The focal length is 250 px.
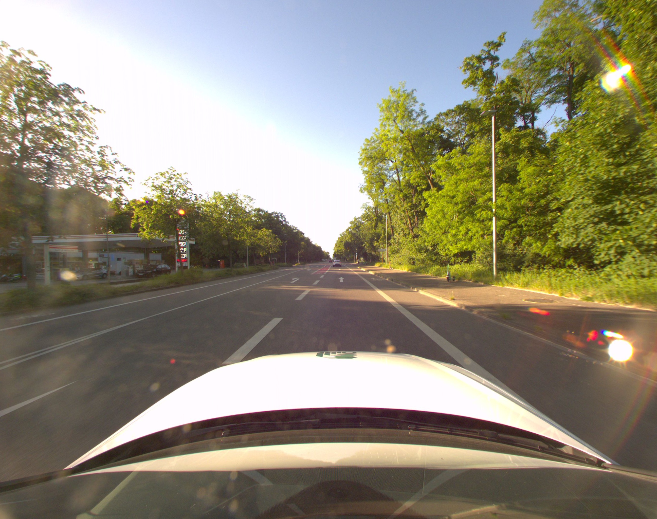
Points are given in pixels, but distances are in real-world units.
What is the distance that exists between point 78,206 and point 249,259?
52312mm

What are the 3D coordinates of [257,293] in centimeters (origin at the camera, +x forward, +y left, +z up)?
(1152, 354, -165)

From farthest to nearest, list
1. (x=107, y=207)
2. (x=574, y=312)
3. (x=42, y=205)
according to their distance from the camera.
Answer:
(x=107, y=207), (x=42, y=205), (x=574, y=312)

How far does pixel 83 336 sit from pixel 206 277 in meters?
19.3

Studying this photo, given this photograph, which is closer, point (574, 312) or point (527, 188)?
point (574, 312)

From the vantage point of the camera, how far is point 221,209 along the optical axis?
98.0ft

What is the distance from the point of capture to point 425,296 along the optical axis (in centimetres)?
1020

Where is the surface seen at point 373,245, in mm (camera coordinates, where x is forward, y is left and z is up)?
(51164, -8423, 2538)

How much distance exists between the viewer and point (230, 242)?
32.4m

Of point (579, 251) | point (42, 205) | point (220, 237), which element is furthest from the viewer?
point (220, 237)

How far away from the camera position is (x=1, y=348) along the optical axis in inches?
186

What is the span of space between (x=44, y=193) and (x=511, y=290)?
62.9 feet

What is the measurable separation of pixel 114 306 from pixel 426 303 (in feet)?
38.2

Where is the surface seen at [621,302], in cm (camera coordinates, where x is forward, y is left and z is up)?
(650, -763, -116)

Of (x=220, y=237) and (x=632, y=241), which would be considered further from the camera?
(x=220, y=237)

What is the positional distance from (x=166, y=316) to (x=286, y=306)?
3.40 m

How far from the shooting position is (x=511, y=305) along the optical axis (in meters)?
7.14

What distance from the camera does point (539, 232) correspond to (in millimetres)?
13239

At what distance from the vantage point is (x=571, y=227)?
29.7ft

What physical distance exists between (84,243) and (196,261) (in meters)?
37.1

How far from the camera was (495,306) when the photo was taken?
7.15 metres

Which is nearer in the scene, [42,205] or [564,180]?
[564,180]

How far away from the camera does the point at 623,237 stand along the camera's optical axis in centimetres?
725
